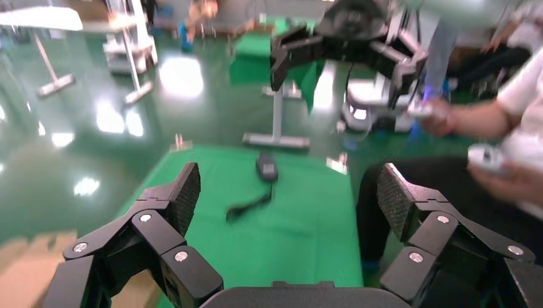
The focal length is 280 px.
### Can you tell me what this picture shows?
A robot gripper is open above a green-covered table with a small dark corded object on it, while a person sits to the right holding white devices in a room with a shiny green floor.

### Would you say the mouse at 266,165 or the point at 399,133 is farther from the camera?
The point at 399,133

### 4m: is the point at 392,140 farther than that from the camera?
No

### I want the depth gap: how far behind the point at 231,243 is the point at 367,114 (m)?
1.55m

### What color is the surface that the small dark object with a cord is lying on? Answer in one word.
Green

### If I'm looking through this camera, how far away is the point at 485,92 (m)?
3.06m

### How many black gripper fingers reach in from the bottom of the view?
There are two black gripper fingers.

